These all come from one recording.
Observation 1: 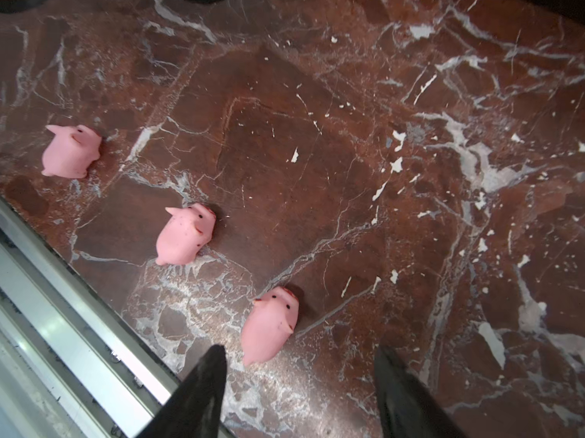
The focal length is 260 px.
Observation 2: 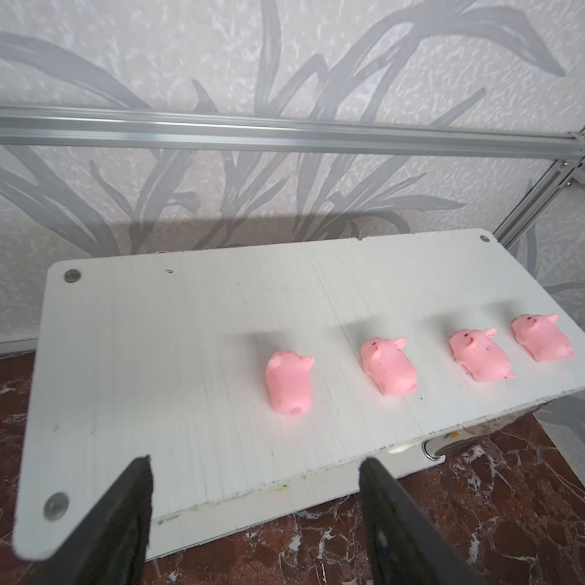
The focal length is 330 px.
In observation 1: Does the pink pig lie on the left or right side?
left
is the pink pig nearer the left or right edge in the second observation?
right
